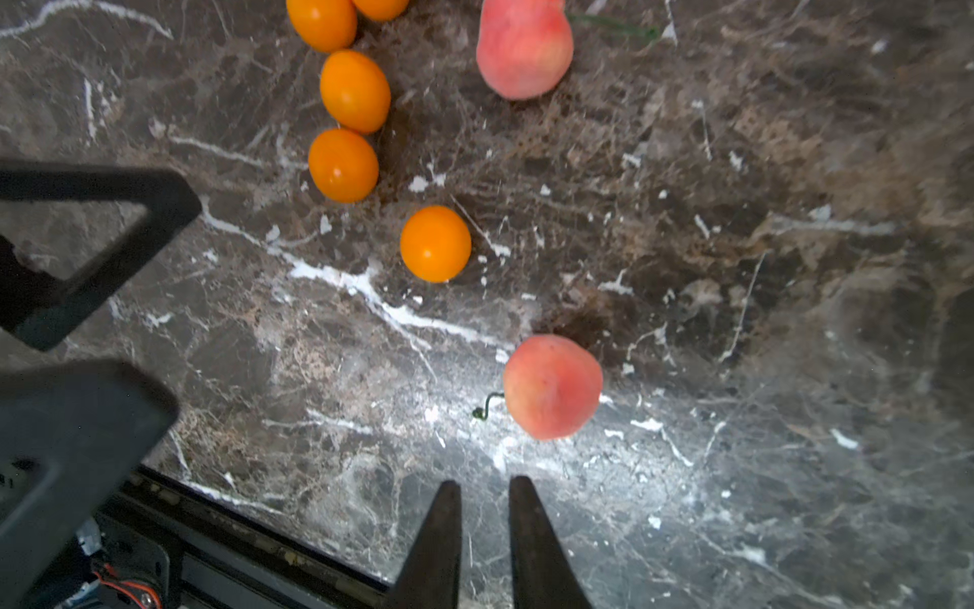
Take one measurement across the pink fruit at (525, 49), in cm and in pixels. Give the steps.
True size ≈ 3.9 cm
Edges: (477, 49), (573, 49)
Size in pixels = 573 - 477 = 96 px
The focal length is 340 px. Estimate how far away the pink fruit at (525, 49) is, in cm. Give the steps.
Distance = focal length × true size / size in pixels = 340 × 3.9 / 96 = 13.8 cm
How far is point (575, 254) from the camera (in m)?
0.16
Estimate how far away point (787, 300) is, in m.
0.14
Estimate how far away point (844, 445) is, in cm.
13.9
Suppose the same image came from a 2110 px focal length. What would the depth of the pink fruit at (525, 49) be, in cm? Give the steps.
Distance = focal length × true size / size in pixels = 2110 × 3.9 / 96 = 85.7 cm
